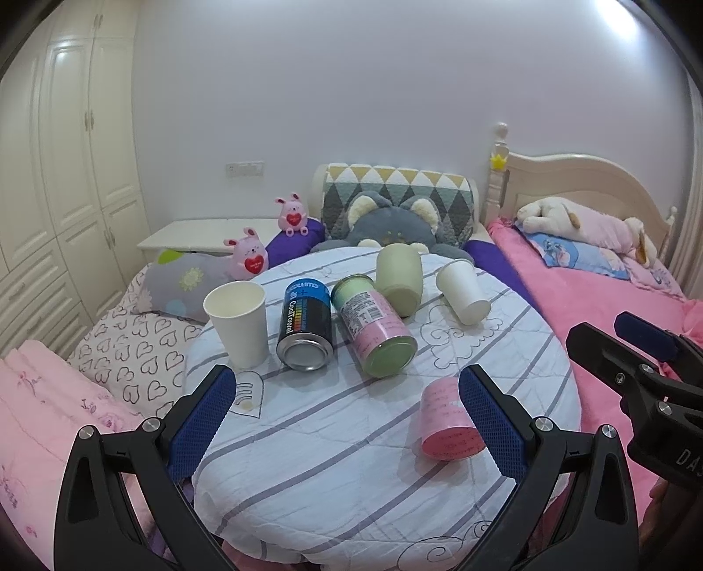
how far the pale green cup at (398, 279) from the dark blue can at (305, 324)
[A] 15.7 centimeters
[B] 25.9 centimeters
[A]
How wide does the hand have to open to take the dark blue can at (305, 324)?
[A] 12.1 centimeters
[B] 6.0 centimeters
[B]
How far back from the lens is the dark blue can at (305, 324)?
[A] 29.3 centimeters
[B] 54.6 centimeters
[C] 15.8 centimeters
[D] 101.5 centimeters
[A]
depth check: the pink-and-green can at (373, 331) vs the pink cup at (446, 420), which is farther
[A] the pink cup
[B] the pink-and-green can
[B]
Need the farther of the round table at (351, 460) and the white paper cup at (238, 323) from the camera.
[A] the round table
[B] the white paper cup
[B]
